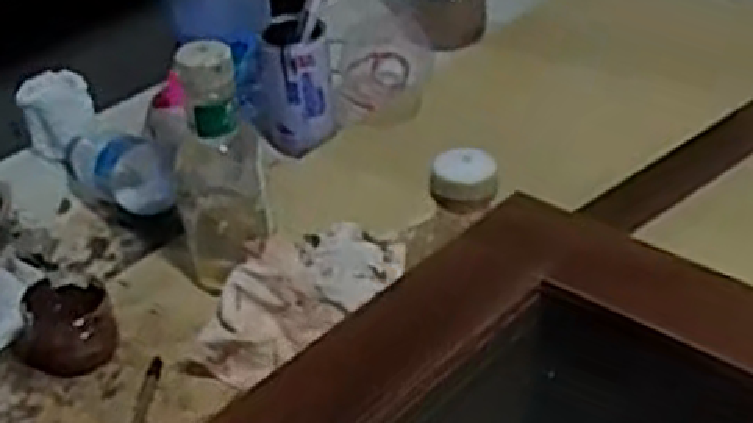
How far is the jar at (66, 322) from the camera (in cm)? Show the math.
Edges: (14, 343), (119, 343)
True size ≈ 7.8 cm
Size in the image = 119 − 14 = 105 px
Focal length ≈ 1110 px
Depth = focal length × true size ÷ size in the image = 1110 × 7.8 ÷ 105 = 82.5 cm
